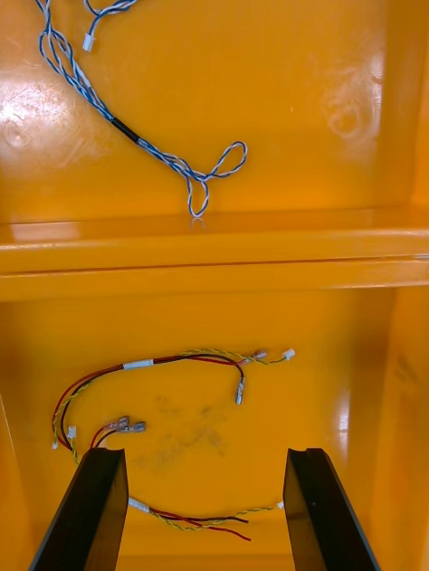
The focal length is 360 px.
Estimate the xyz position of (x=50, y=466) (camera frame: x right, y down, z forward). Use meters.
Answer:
(-0.137, 0.152, 0.293)

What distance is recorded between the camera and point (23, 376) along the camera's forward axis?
269mm

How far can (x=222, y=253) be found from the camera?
0.593ft

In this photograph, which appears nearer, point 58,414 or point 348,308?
point 348,308

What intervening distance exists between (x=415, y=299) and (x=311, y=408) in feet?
0.369

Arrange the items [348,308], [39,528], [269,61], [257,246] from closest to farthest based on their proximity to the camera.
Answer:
[257,246], [269,61], [348,308], [39,528]

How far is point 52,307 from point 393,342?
0.248m

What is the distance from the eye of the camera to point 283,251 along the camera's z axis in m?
0.180

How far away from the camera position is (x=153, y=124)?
221 mm

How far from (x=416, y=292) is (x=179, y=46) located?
0.700ft

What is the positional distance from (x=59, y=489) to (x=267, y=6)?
38.5 centimetres

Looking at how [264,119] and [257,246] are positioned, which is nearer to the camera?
[257,246]

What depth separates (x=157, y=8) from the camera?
0.666 ft

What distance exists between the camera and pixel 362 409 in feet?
0.920

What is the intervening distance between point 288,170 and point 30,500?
0.342m

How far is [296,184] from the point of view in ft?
0.761

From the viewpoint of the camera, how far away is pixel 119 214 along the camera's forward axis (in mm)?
236

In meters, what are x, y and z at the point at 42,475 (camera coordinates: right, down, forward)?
(-0.146, 0.161, 0.296)

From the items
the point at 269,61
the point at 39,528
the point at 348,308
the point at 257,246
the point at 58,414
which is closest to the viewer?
the point at 257,246

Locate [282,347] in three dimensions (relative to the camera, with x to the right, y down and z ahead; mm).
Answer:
(50, 46, 264)

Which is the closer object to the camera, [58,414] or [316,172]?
[316,172]

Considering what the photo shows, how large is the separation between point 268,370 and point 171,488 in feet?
0.448

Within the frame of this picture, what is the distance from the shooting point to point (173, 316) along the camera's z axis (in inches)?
10.07
